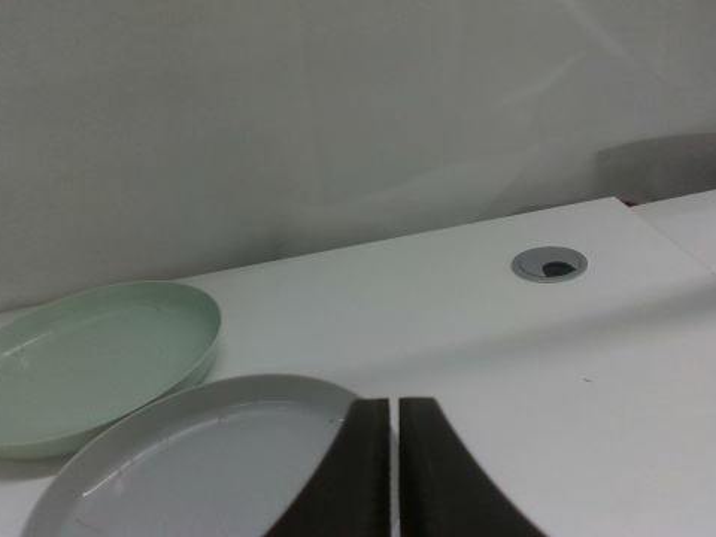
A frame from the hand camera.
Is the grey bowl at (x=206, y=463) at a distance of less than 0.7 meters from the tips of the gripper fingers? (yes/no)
yes

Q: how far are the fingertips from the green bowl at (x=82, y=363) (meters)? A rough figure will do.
That's about 0.43 meters.

